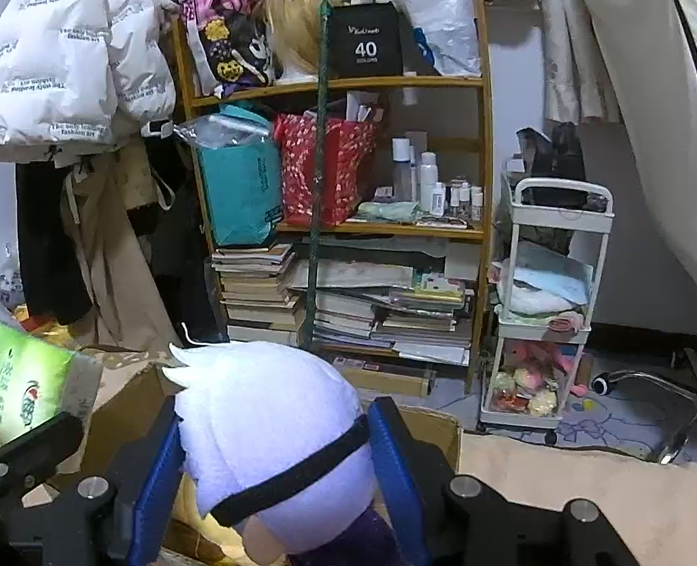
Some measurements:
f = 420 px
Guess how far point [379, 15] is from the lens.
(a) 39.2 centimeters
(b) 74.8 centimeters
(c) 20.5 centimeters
b
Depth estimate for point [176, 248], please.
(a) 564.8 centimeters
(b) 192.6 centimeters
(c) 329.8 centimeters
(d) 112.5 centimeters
d
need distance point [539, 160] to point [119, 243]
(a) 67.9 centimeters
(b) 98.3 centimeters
b
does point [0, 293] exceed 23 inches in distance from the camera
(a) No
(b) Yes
b
